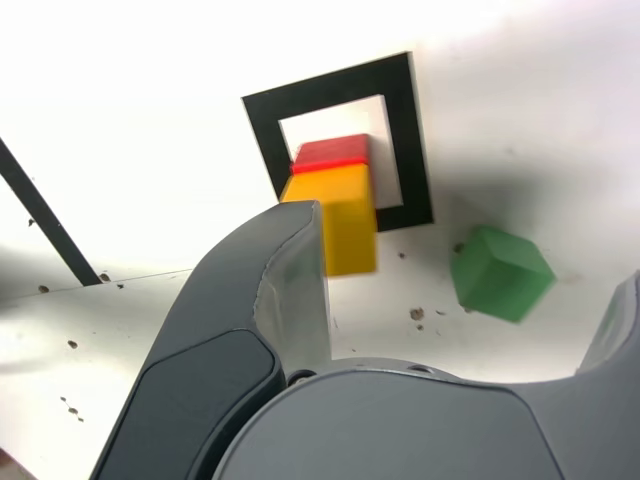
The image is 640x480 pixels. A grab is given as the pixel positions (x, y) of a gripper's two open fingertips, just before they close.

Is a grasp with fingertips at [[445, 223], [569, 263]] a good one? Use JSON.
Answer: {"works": true}

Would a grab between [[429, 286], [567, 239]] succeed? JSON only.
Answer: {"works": true}

